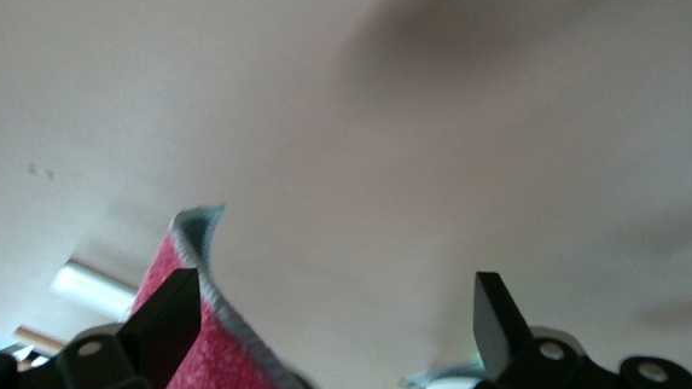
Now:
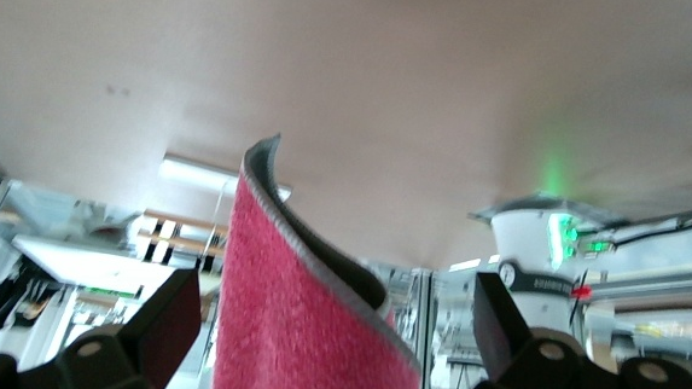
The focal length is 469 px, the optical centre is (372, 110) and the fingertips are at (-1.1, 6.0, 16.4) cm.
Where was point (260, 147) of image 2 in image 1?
[198, 215]
